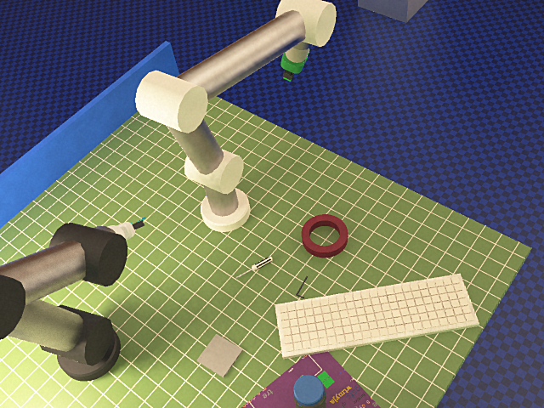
### What's the z-distance of the tile seen at x=219, y=355 from the camera?
[A] 0.7 m [B] 1.3 m
B

### What's the z-distance of the surface at x=88, y=106 from the camera?
[A] 1.0 m [B] 2.9 m [C] 1.7 m [D] 4.9 m
C

### What's the z-distance of the surface at x=76, y=247 from the camera?
[A] 0.7 m [B] 1.1 m
B

### What's the z-distance of the keyboard seen at x=374, y=315 from the camera?
[A] 1.3 m [B] 4.1 m [C] 2.3 m [D] 0.8 m
A

### What's the z-distance of the jar seen at x=309, y=393 from the camera?
[A] 1.2 m [B] 4.0 m [C] 2.2 m [D] 0.6 m
A

### What's the z-distance of the surface at x=232, y=217 from the camera?
[A] 0.4 m [B] 2.9 m [C] 0.8 m [D] 1.5 m
D

### in the picture how much farther away the surface at x=530, y=386 is than the surface at x=73, y=318
[A] 0.5 m [B] 0.8 m
B

### How far off is the surface at x=190, y=117 from whoever took this picture?
[A] 10.3 m [B] 5.0 m [C] 1.2 m [D] 2.4 m
C

